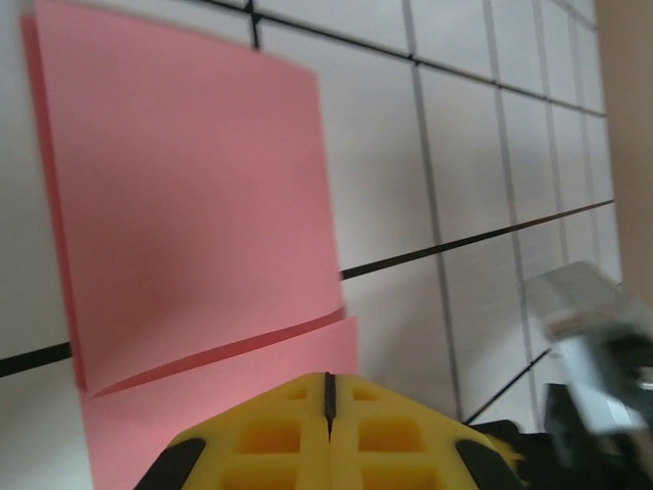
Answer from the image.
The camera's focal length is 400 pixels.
[request] Tell me whether pixel column 343, row 402 is closer to the camera than pixel column 98, row 293.
Options: No | Yes
[reply] Yes
[request] Work out how far pixel column 410, row 392 is from the camera's viewpoint.
Options: 19.3cm | 10.0cm
[reply] 19.3cm
[request] From where this photo was taken, how far away is pixel column 21, row 119?
Options: 5.2cm | 9.6cm | 1.5cm | 2.8cm
[reply] 9.6cm
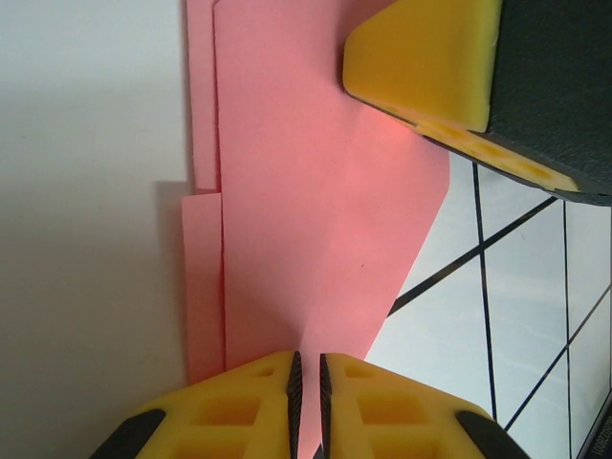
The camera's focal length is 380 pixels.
[request] Tell me whether pixel column 74, row 213 is closer to the camera than pixel column 442, row 362.
Options: No | Yes
[reply] Yes
[request] Work out how far pixel column 83, row 13 is from the camera's viewpoint.
Options: 10.0cm | 6.4cm
[reply] 6.4cm
[request] From where this photo was taken, how far away is pixel column 244, row 130?
Options: 4.0cm | 5.8cm | 8.4cm | 12.2cm
[reply] 8.4cm
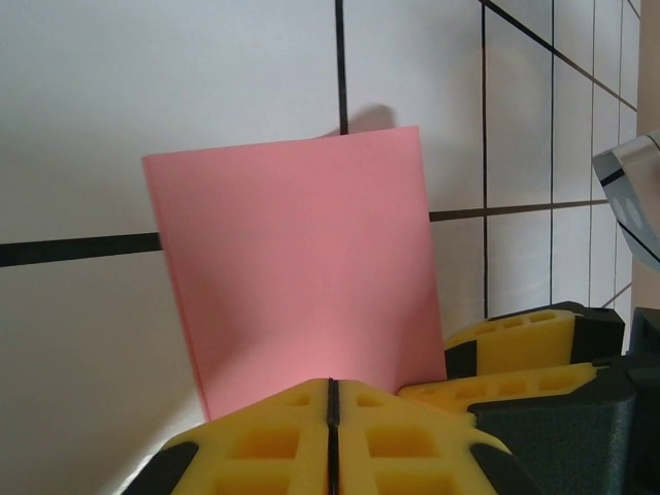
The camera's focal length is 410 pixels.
[request] Tell me whether pixel column 336, row 107 is closer to the camera than pixel column 245, row 182.
Options: No | Yes
[reply] No
[request] Work out how far pixel column 241, row 391 is from the camera's viewpoint.
Options: 5.2cm | 10.6cm
[reply] 10.6cm
[request] From where this photo was taken, how far away is pixel column 254, row 135?
Options: 10.6cm | 18.6cm
[reply] 10.6cm
